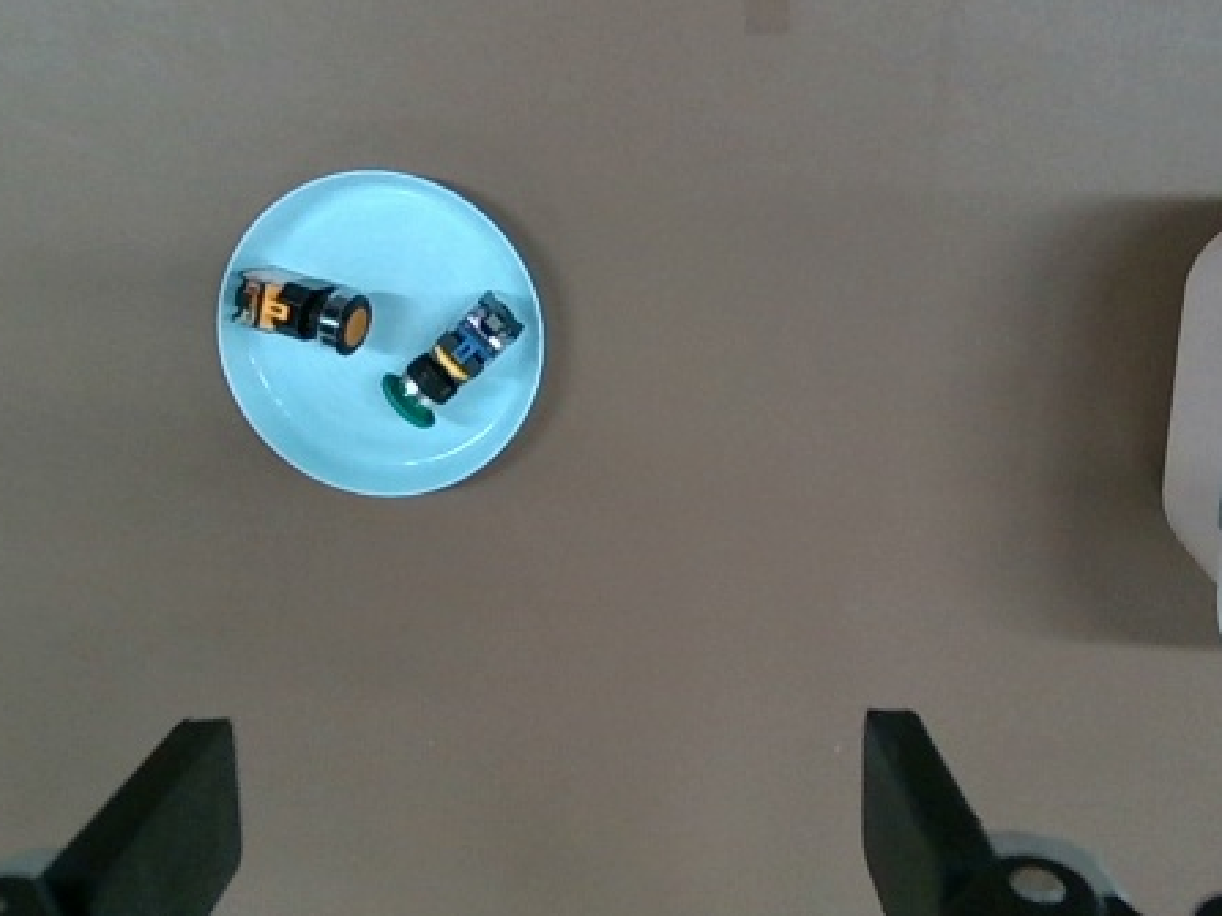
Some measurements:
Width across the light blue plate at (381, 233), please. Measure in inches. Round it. Around 7in.
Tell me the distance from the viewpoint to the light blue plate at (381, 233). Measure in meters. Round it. Around 0.60m.
